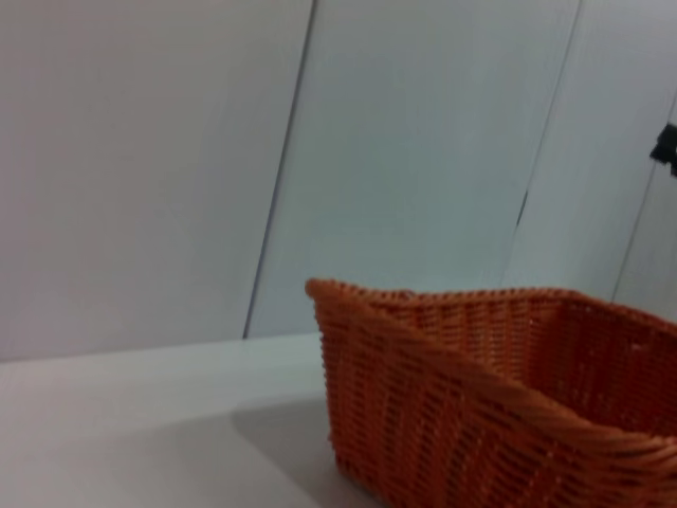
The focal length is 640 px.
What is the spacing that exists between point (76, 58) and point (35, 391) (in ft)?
0.684

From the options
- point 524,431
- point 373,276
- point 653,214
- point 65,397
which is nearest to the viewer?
point 524,431

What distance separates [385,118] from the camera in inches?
22.82

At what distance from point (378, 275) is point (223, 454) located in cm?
29.9

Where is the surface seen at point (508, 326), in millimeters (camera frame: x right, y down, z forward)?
(134, 53, 492)

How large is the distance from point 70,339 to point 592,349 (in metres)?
0.391

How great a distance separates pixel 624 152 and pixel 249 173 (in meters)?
0.600

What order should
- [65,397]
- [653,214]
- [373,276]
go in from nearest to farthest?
[65,397], [373,276], [653,214]

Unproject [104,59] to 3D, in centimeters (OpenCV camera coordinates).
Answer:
(-14.4, -12.5, 41.2)

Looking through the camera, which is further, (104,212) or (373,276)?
(373,276)

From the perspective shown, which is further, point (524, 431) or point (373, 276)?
point (373, 276)

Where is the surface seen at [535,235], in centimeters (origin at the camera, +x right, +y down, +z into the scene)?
(25.5, -2.7, 80.8)

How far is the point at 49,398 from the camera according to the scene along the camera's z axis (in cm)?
40.3

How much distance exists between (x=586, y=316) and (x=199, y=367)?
0.303 metres

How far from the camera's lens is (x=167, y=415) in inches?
16.33

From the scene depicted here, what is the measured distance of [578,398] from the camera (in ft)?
1.679

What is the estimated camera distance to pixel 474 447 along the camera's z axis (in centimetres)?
29.1

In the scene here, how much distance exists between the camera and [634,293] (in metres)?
1.058

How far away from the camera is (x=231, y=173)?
497mm

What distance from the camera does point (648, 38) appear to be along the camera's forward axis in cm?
82.3

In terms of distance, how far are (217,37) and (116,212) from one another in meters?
0.141

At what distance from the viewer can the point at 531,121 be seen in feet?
2.368

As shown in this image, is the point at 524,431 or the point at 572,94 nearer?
the point at 524,431
